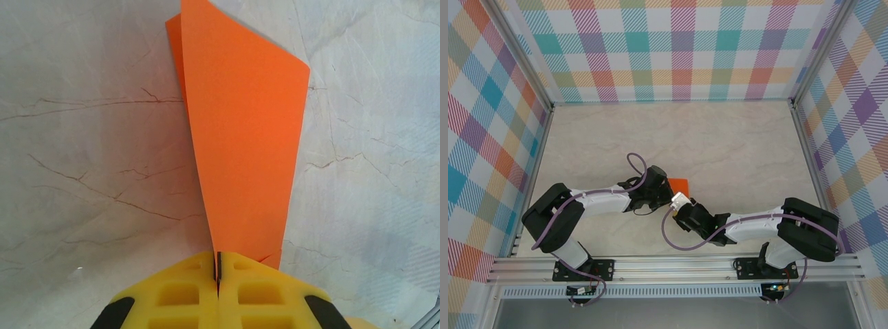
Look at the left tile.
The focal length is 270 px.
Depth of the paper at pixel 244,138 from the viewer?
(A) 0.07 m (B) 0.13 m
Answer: B
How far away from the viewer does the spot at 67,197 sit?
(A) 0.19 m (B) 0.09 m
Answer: B
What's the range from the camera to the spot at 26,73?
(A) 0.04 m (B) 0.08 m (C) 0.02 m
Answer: B
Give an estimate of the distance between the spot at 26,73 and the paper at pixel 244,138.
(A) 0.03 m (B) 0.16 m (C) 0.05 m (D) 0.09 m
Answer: D
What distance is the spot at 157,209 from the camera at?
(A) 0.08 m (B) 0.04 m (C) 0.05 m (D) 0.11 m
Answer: D
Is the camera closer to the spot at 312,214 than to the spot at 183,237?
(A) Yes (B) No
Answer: B
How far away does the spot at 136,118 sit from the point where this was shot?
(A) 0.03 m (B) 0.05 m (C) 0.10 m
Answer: C
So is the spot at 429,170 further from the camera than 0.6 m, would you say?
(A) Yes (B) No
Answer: B
